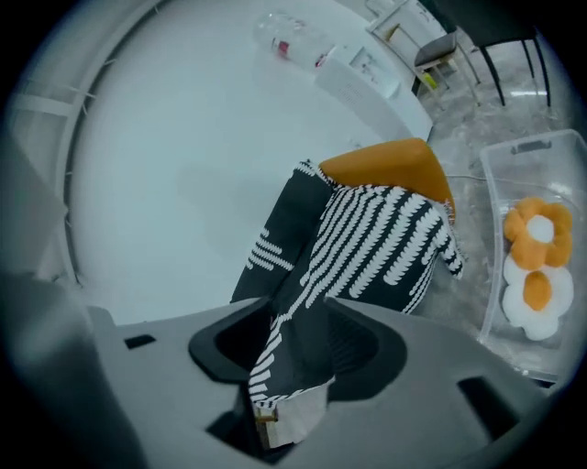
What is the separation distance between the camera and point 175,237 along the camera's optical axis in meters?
0.80

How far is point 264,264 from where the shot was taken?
0.91 meters

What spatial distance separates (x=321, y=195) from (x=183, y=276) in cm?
119.6

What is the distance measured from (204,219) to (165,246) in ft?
1.35

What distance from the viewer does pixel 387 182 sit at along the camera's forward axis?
0.41m

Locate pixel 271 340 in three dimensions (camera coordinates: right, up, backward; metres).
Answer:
(-0.139, -0.673, -0.714)

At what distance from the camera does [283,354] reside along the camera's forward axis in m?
0.57

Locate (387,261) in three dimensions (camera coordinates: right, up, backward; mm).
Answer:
(283, -94, -372)

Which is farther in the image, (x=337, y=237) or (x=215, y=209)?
(x=215, y=209)

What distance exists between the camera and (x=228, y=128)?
666mm

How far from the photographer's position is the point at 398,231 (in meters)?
0.37

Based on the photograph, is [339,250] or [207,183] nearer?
[339,250]

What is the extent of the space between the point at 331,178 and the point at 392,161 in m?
0.44

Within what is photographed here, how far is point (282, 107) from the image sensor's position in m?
0.68

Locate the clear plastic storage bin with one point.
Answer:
(534, 174)

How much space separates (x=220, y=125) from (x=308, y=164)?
58.7cm

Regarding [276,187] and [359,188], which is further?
[276,187]

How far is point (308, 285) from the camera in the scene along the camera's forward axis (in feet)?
2.15
